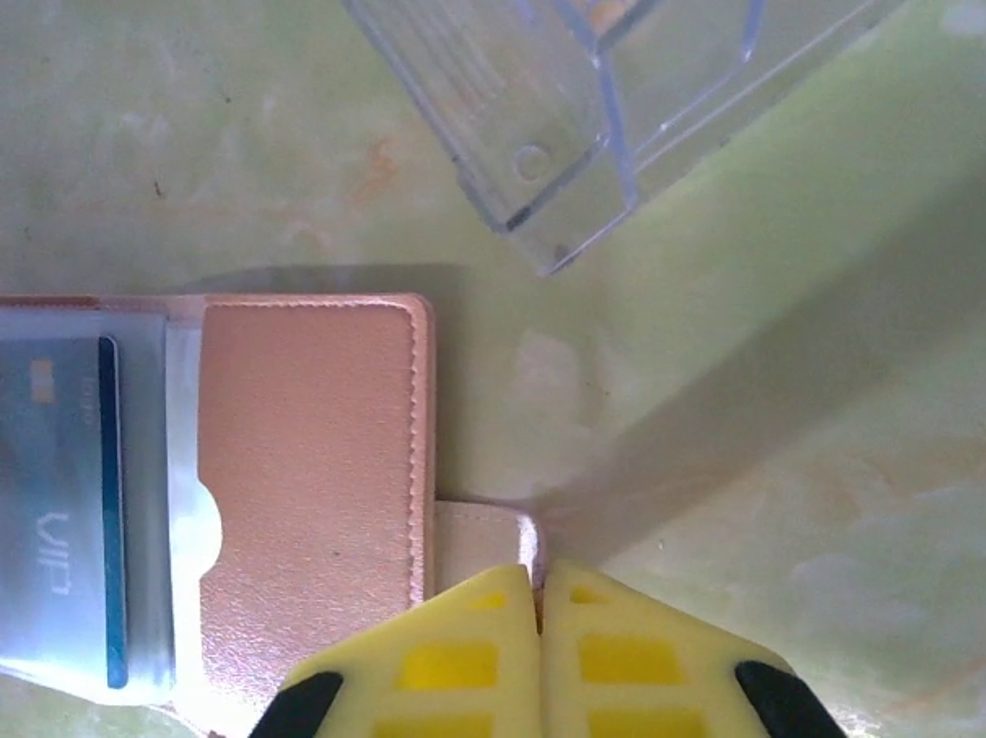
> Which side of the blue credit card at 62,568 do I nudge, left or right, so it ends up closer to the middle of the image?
Left.
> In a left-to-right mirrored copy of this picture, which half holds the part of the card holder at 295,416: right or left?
Right.
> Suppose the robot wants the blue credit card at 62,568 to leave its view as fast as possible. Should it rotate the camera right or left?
Right.
